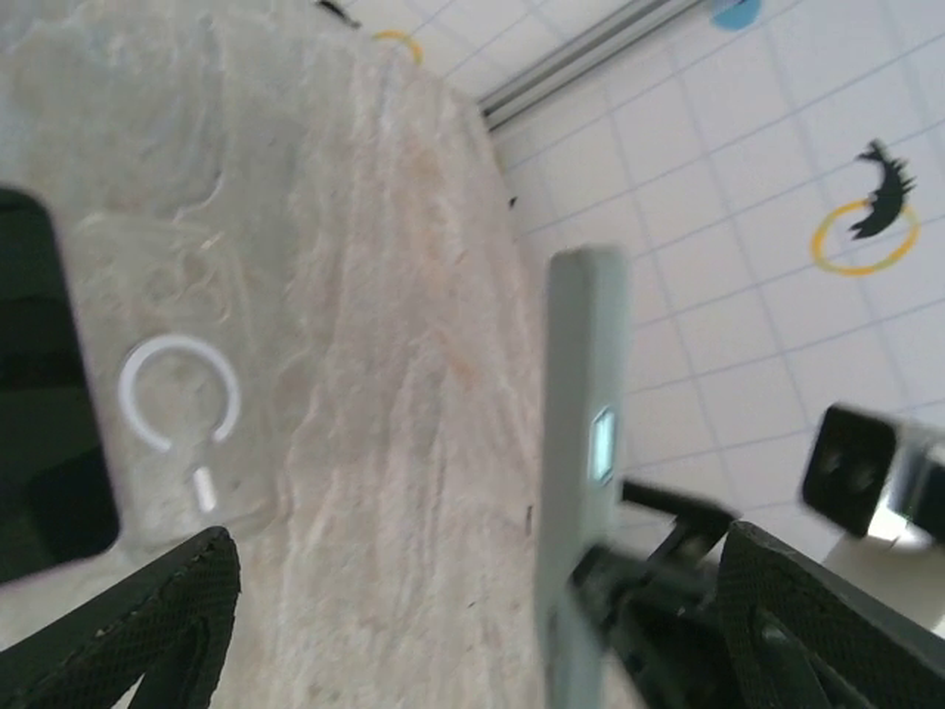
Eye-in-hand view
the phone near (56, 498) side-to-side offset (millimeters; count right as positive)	-151
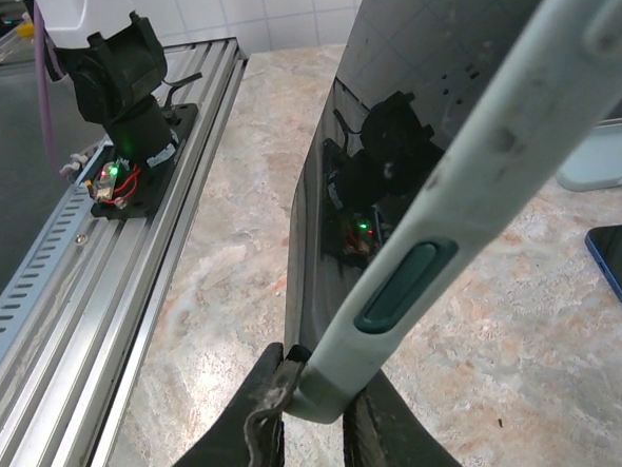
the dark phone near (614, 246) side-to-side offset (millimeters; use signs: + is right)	+222
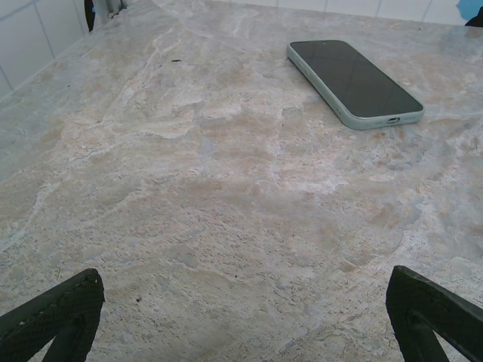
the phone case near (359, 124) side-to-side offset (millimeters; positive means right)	+91
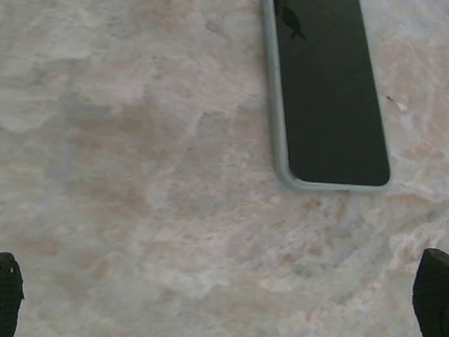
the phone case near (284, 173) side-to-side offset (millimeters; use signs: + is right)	+37
